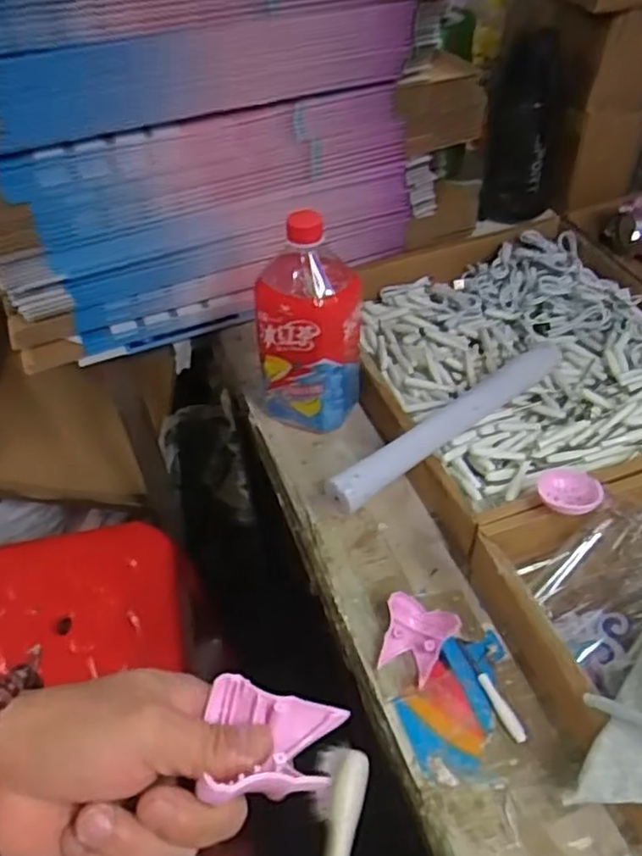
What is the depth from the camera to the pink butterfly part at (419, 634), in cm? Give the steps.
Opposite edges: (450, 612), (419, 688)
Physical span across the line of sight ≈ 6.3 cm
Span in the image = √((450 − 419)² + (688 − 612)²) = 82 px
Focal length ≈ 680 px
Depth = focal length × physical span ÷ span in the image = 680 × 6.3 ÷ 82 = 52.2 cm
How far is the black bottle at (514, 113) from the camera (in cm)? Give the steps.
Opposite edges: (531, 29), (511, 224)
Physical span across the line of sight ≈ 25.5 cm
Span in the image = √((531 − 511)² + (224 − 29)²) = 196 px
Depth = focal length × physical span ÷ span in the image = 680 × 25.5 ÷ 196 = 88.5 cm
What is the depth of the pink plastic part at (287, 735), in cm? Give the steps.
Opposite edges: (204, 715), (350, 715)
Physical span across the line of sight ≈ 6.0 cm
Span in the image = 350 − 204 = 146 px
Depth = focal length × physical span ÷ span in the image = 680 × 6.0 ÷ 146 = 27.9 cm
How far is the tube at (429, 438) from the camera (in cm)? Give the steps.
Opposite edges: (333, 500), (558, 351)
Physical span across the line of sight ≈ 24.6 cm
Span in the image = √((558 − 333)² + (500 − 351)²) = 270 px
Depth = focal length × physical span ÷ span in the image = 680 × 24.6 ÷ 270 = 62.0 cm
